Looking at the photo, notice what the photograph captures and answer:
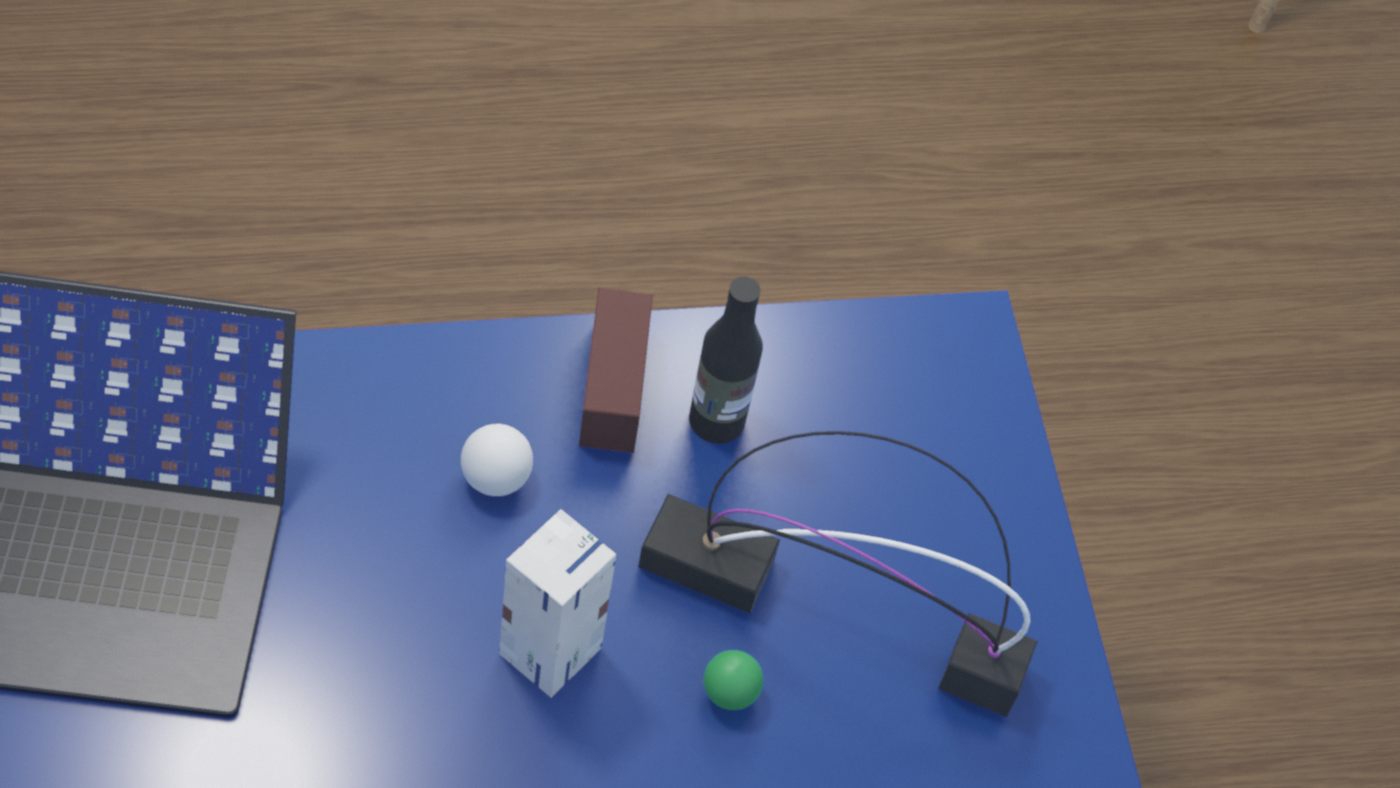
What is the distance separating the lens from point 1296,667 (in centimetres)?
303.8

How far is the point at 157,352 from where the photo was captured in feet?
6.956

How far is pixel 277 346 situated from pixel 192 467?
0.160 meters

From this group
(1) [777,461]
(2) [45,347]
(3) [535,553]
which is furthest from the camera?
(1) [777,461]

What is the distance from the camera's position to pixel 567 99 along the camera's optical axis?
3452 mm

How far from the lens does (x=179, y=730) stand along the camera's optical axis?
206.2 cm

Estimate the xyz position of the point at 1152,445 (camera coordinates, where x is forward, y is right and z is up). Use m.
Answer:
(3.214, 0.654, -0.074)

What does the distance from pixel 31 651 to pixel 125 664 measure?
88mm

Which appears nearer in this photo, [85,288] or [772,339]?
[85,288]

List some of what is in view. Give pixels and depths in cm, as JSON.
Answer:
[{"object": "bottle", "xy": [728, 367], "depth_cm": 218.4}]

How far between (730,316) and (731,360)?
2.15 inches

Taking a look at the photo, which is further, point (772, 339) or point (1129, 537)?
point (1129, 537)

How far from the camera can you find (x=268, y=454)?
2165mm

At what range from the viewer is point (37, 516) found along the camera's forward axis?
7.067ft

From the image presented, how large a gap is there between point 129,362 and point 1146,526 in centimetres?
156.5

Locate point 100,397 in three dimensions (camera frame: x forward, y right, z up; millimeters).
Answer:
(2141, -577, -3)

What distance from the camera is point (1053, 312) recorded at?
3328mm

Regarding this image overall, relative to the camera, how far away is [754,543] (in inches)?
86.10
